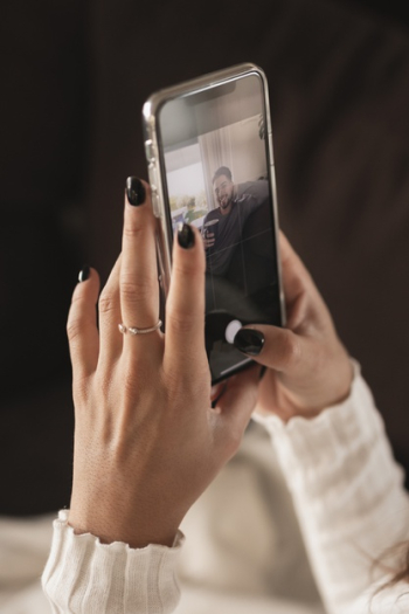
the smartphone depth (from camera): 20 inches
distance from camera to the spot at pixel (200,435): 20 inches
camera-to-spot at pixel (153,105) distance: 18 inches
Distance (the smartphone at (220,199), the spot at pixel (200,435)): 4 inches
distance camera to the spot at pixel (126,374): 19 inches
